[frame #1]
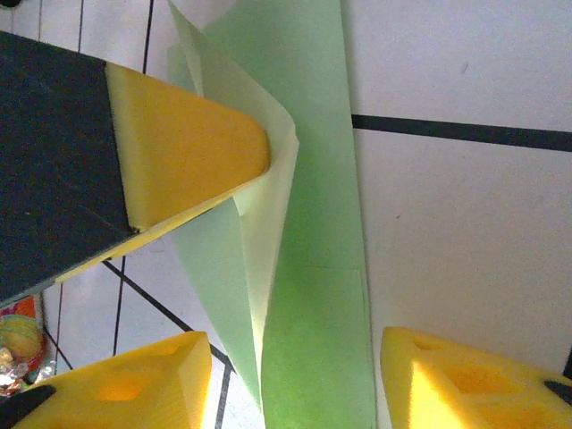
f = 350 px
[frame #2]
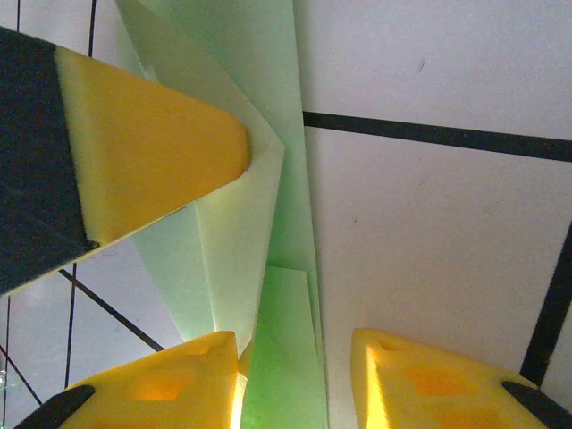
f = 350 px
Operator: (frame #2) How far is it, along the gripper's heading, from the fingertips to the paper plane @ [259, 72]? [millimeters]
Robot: Approx. 48 mm.
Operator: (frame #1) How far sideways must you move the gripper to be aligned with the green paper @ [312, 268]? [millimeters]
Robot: Something like 7 mm right.
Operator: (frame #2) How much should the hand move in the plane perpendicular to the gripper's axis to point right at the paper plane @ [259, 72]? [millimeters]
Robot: 10 mm left and 64 mm up.
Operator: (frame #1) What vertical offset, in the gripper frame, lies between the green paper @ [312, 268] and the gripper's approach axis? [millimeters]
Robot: Just 6 mm up.
